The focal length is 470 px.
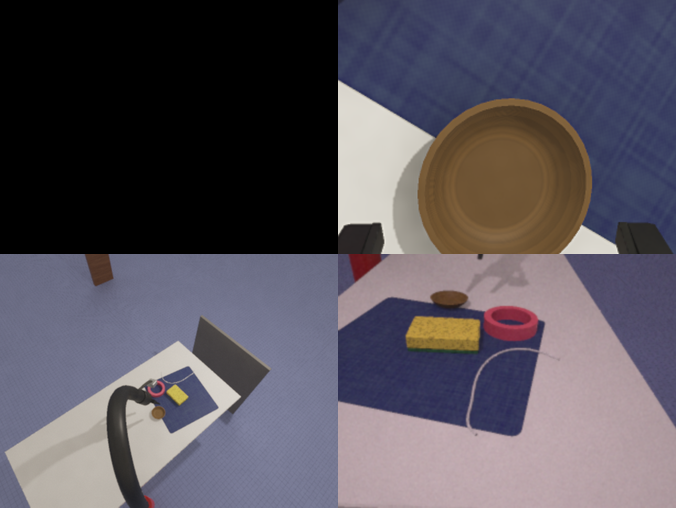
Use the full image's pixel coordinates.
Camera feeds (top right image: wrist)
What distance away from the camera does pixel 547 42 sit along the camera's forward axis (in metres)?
0.223

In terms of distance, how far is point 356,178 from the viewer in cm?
20.3

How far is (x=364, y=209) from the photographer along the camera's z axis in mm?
205

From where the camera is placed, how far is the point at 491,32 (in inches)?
8.45

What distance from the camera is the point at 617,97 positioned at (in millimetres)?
237

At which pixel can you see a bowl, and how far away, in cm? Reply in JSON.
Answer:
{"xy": [505, 188], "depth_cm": 21.9}

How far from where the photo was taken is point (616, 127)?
9.37 inches

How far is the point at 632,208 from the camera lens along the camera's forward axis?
0.804ft
